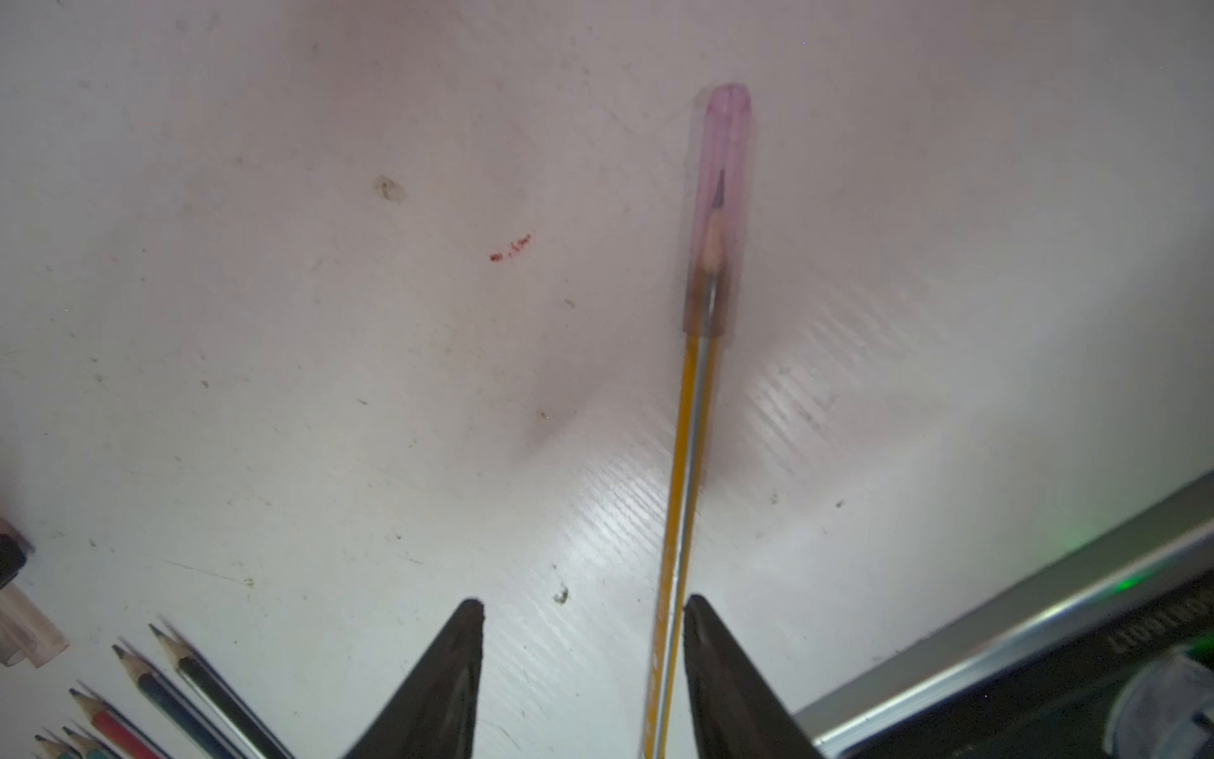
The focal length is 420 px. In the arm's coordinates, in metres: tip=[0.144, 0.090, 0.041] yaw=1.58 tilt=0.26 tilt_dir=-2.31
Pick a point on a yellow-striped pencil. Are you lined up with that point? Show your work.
Yellow-striped pencil: at (683, 460)
Where the gripper would land: (613, 522)
Gap right in the image ≈ 0.019 m
Gap up in the image ≈ 0.022 m
Image right, in the arm's axes = (cos(yaw), sin(yaw)) = (cos(1.58), sin(1.58)) = (-0.009, 1.000)
Image up, in the arm's axes = (-sin(yaw), cos(yaw)) = (-1.000, -0.009)
Move = gap right × image right + gap up × image up = 0.019 × (-0.009, 1.000) + 0.022 × (-1.000, -0.009) = (-0.022, 0.019) m
Goal = tip + move = (0.144, 0.090) + (-0.022, 0.019) = (0.122, 0.109) m
Length of the move = √((-0.022)² + 0.019²) = 0.029 m
Lined up (within 0.02 m)? 0.029 ≥ 0.02, so no
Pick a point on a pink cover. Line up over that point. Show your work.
Pink cover: at (719, 197)
Where the gripper would land: (613, 522)
Gap right in the image ≈ 0.023 m
Gap up in the image ≈ 0.086 m
Image right, in the arm's axes = (cos(yaw), sin(yaw)) = (cos(1.58), sin(1.58)) = (-0.009, 1.000)
Image up, in the arm's axes = (-sin(yaw), cos(yaw)) = (-1.000, -0.009)
Move = gap right × image right + gap up × image up = 0.023 × (-0.009, 1.000) + 0.086 × (-1.000, -0.009) = (-0.086, 0.022) m
Goal = tip + move = (0.144, 0.090) + (-0.086, 0.022) = (0.058, 0.112) m
Length of the move = √((-0.086)² + 0.022²) = 0.089 m
Lined up to begin with (within 0.02 m)? 0.089 ≥ 0.02, so no
